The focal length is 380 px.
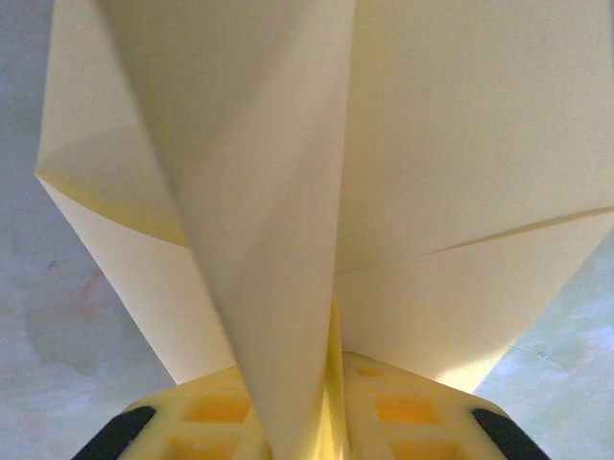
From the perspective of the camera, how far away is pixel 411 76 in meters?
0.069

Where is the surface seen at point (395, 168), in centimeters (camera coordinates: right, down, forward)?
(1.8, -1.2, 7.5)

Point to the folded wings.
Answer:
(289, 192)

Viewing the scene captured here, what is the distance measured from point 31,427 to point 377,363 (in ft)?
0.286

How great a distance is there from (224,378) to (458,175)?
0.062 meters

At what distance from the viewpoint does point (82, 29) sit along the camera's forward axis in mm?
63

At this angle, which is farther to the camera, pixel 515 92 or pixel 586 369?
pixel 586 369

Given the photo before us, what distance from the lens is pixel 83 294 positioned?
0.081 metres

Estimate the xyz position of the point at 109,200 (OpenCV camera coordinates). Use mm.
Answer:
(-39, -6, 73)

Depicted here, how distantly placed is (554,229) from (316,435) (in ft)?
0.220

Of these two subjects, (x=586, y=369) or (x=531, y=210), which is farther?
(x=586, y=369)

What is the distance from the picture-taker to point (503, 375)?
10.0 cm

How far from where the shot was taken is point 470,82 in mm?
71

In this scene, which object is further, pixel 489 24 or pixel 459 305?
pixel 459 305

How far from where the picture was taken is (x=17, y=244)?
0.248 feet

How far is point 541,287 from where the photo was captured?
0.089 metres

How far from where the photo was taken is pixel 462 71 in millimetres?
70

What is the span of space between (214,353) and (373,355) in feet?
0.126
